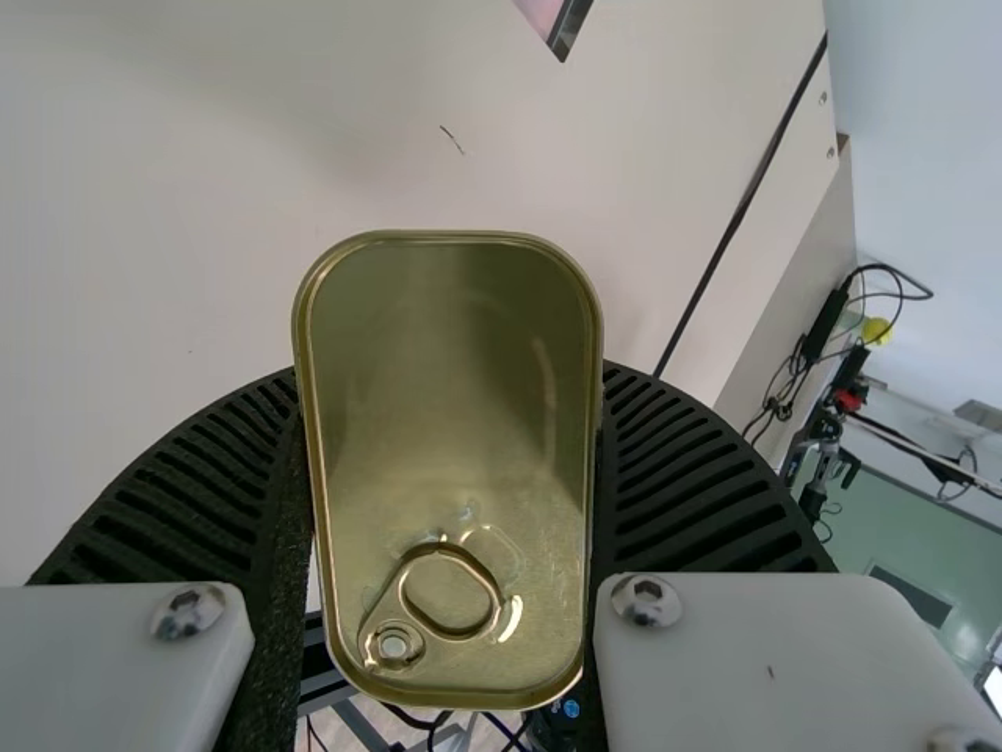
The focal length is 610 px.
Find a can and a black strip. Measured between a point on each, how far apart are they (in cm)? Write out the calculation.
Can: pixel (446, 345), depth ≈ 10.7 cm
Black strip: pixel (822, 47), depth ≈ 62.2 cm
Offset in the image plane ≈ 47.0 cm
Depth offset = 62.2 - 10.7 = 51.5 cm
Straight-line distance = sqrt(offset in the image plane^2 + depth offset^2) = sqrt(47.0^2 + 51.5^2) = 69.7 cm
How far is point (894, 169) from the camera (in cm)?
88.1
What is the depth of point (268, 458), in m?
0.103
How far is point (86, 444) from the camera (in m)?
0.222
